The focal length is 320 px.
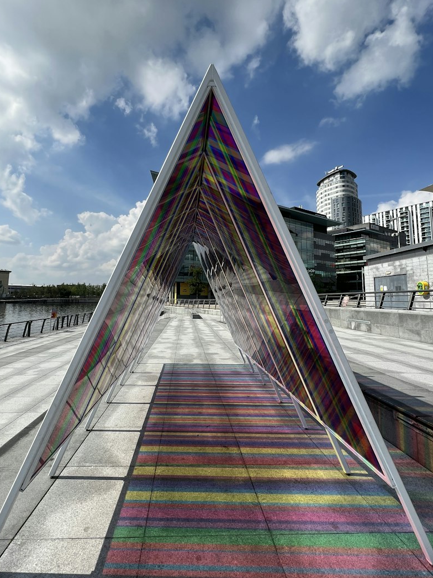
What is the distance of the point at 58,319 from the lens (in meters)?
21.4

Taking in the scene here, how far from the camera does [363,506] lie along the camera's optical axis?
392 centimetres

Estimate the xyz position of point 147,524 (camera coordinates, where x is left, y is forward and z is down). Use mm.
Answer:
(723, 3419, 2396)

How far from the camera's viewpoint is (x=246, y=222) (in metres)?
4.14

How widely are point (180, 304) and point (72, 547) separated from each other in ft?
224

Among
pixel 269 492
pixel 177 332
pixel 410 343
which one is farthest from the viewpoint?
pixel 177 332

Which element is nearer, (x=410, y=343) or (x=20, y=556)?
(x=20, y=556)

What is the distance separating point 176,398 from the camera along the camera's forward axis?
7604mm

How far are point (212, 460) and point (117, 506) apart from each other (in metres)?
1.56

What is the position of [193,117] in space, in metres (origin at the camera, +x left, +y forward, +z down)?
(0.22, 2.90, -1.64)

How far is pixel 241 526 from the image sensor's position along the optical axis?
3.46 metres

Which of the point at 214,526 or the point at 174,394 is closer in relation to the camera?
the point at 214,526

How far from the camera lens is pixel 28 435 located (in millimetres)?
5316

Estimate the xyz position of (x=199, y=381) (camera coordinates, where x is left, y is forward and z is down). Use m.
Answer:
(0.53, 9.20, 2.56)

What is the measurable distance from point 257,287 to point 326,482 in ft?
9.34

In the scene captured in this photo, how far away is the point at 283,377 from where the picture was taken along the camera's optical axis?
5967 millimetres

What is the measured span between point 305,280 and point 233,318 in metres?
7.90

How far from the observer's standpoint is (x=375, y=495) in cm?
411

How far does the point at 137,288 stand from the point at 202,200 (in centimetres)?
200

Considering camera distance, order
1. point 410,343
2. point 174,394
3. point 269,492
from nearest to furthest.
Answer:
point 269,492, point 174,394, point 410,343

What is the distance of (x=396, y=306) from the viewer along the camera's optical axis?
2364cm

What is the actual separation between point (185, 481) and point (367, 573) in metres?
2.12
